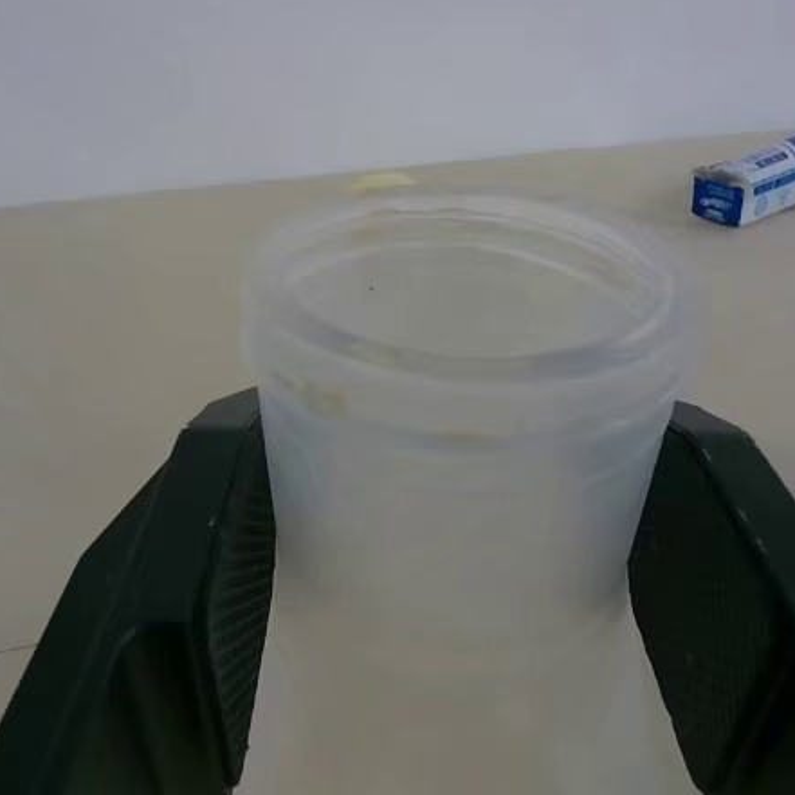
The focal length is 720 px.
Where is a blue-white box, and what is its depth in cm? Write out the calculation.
Location: (738, 191)
Endpoints: (771, 149), (789, 204)
Size in the image = √((789 − 771)² + (204 − 149)²) = 58 px
Physical size ≈ 3.8 cm
Distance = focal length × physical size ÷ size in the image = 720 × 3.8 ÷ 58 = 47.2 cm
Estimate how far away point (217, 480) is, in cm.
6.7
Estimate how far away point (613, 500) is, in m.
0.07
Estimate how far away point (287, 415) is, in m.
0.07
